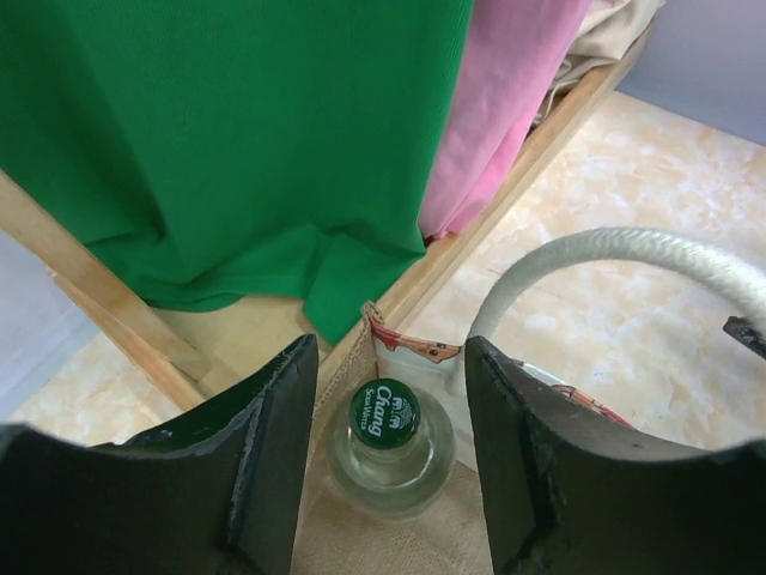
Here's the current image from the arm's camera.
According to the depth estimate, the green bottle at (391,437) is 17 cm from the camera.
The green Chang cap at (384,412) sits 17 cm from the camera.
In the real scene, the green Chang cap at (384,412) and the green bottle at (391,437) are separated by 1 cm, point to point.
